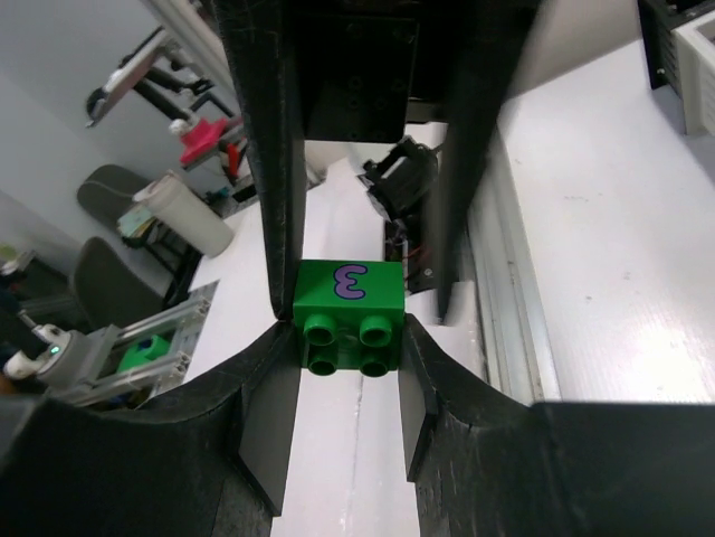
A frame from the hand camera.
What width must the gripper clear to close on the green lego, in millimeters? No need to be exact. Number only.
31
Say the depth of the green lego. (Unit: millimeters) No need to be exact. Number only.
123
